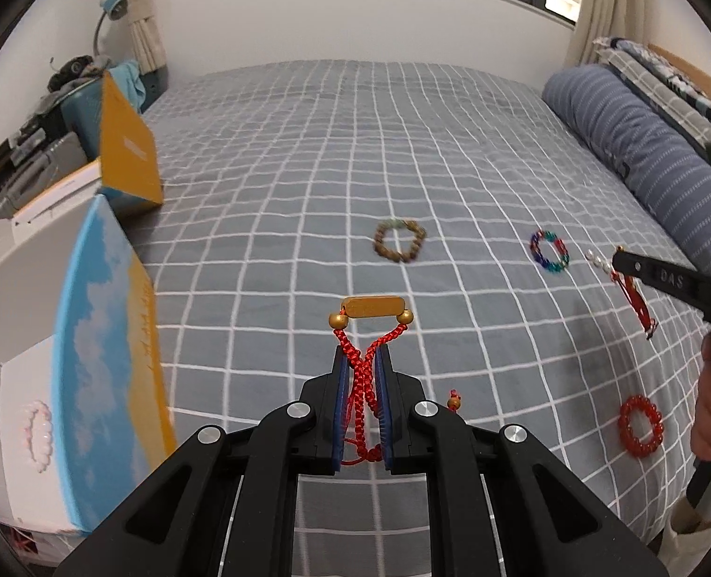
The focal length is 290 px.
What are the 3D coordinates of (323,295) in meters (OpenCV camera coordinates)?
(-0.027, 0.006, 0.241)

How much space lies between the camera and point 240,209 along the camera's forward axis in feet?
1.052

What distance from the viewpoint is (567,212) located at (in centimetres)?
35.0

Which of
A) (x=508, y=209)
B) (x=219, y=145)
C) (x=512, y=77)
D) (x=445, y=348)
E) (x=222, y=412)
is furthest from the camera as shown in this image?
(x=512, y=77)

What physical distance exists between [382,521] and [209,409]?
0.141m

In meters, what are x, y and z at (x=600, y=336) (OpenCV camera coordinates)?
(0.248, 0.049, 0.211)

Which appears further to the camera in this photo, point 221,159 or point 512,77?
point 512,77

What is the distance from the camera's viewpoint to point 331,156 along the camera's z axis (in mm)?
420

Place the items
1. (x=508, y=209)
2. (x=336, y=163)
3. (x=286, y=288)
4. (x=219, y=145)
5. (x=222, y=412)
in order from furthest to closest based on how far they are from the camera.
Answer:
(x=219, y=145), (x=336, y=163), (x=508, y=209), (x=286, y=288), (x=222, y=412)

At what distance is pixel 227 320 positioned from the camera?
223mm

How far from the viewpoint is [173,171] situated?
0.415 meters

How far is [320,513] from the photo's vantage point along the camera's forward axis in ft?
0.456

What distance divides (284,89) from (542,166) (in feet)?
2.329

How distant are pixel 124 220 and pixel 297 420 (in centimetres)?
43.8

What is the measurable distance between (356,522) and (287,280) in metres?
0.199

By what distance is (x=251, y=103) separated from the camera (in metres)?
0.643

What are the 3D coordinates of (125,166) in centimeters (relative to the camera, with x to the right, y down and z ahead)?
(-23.3, -12.2, 20.2)

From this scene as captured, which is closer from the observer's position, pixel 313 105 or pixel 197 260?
pixel 197 260

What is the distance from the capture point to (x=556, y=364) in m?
0.197

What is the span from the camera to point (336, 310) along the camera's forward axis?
0.232m

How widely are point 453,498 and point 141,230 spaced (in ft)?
1.382

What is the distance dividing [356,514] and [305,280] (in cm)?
19.0
